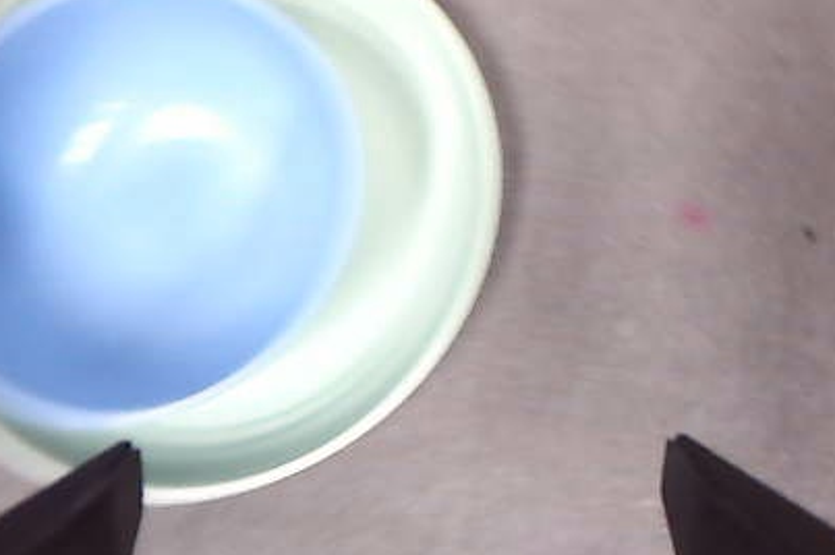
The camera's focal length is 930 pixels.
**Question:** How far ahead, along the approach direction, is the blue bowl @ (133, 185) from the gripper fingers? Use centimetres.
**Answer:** 21.7 cm

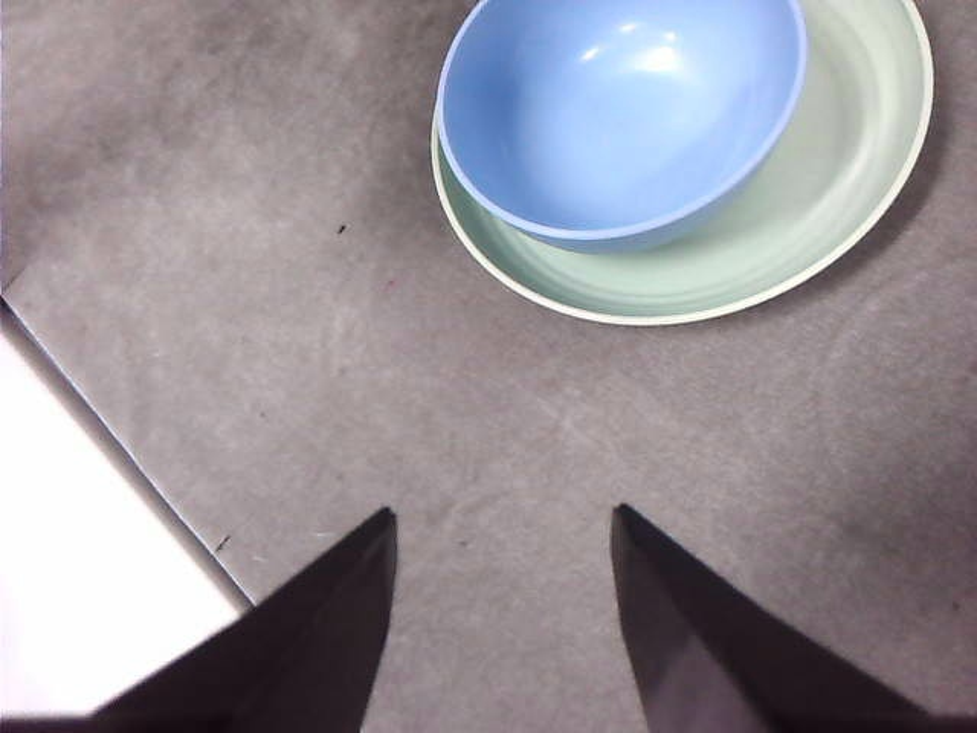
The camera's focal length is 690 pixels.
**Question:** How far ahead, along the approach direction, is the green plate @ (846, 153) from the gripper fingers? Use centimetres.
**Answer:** 18.5 cm

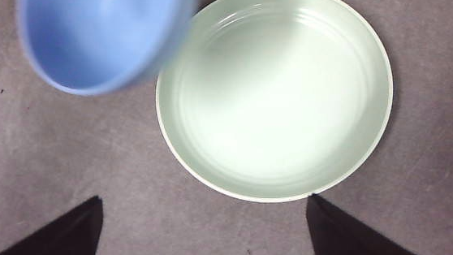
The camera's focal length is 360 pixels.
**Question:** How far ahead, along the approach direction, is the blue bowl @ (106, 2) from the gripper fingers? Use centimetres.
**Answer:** 20.7 cm

